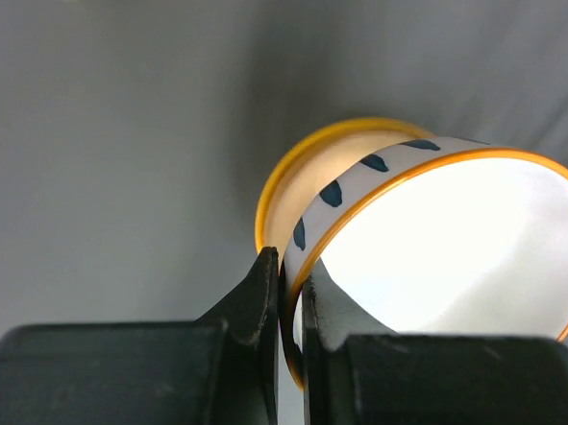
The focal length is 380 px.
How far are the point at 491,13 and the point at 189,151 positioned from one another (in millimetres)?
214

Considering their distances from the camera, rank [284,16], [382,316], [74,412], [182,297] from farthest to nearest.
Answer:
[182,297] → [284,16] → [382,316] → [74,412]

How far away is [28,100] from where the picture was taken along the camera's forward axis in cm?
24.8

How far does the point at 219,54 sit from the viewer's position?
23.9 centimetres

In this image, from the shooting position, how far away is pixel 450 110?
246 mm

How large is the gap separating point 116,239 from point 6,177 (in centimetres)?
8.6

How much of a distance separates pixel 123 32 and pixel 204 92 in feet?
0.205

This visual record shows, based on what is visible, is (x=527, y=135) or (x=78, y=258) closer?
(x=527, y=135)

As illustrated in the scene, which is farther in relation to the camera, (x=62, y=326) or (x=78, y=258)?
(x=78, y=258)

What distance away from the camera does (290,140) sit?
25.2 centimetres

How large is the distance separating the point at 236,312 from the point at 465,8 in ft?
0.802

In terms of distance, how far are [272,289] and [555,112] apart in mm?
247

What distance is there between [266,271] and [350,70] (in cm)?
17.3

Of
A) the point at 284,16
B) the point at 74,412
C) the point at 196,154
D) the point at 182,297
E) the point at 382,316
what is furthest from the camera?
the point at 182,297

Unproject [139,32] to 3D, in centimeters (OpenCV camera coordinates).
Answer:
(-9.2, -11.5, 23.7)

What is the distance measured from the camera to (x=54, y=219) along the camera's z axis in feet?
0.877

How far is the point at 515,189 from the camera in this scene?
13.3 cm

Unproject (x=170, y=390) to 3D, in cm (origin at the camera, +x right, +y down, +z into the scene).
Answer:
(-1.1, 1.7, 3.5)

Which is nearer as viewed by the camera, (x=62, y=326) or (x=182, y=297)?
(x=62, y=326)

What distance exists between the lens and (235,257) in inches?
10.73

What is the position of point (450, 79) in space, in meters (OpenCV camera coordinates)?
(0.109, -0.087, 0.241)

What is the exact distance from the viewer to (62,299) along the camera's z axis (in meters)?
0.282

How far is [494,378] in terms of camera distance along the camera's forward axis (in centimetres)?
3.0
